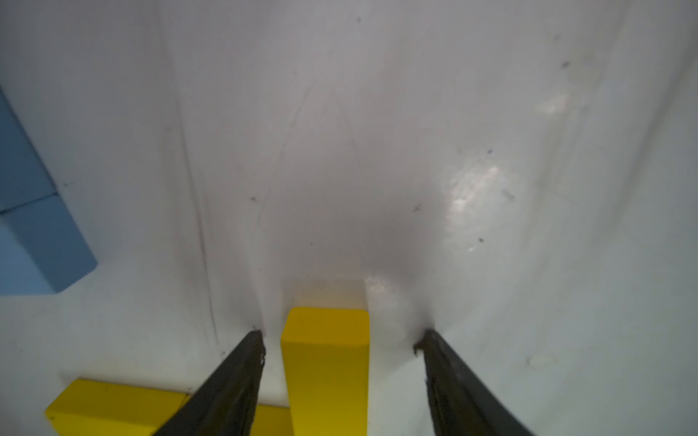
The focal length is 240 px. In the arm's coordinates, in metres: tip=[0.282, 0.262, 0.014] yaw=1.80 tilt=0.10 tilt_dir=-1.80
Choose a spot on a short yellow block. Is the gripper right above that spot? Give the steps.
Short yellow block: at (327, 359)
Spot straight below the gripper: (342, 348)
Error right in the picture ≈ -0.003 m
Error up in the picture ≈ 0.012 m (as if seen from straight overhead; perspective puts the point's pixel below the landing spot)
Picture right, in the arm's axes = (cos(yaw), sin(yaw)) = (cos(1.80), sin(1.80)) = (-0.227, 0.974)
Picture up, in the arm's axes = (-sin(yaw), cos(yaw)) = (-0.974, -0.227)
Move = error right · picture right + error up · picture up = -0.003 · (-0.227, 0.974) + 0.012 · (-0.974, -0.227) = (-0.011, -0.006) m
Target = tip + move = (0.282, 0.262) + (-0.011, -0.006) = (0.271, 0.256) m
Length of the move = √((-0.011)² + (-0.006)²) = 0.013 m
Lined up (within 0.02 m)? 0.013 < 0.02, so yes
